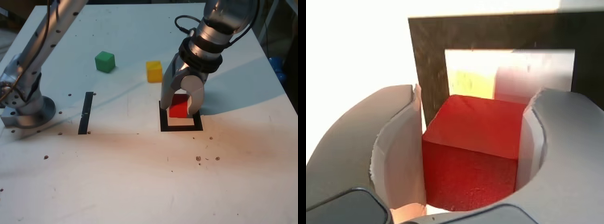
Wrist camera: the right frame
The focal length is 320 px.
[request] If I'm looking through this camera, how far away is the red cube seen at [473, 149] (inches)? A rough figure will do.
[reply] 5 inches
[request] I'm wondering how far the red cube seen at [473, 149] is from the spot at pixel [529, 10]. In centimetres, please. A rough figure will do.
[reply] 7 centimetres
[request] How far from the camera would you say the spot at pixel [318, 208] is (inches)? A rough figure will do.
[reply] 3 inches
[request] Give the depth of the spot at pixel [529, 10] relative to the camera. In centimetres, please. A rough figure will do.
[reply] 14 centimetres
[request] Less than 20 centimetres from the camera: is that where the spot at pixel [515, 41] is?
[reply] Yes
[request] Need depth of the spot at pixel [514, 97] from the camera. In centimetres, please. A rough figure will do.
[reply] 17 centimetres
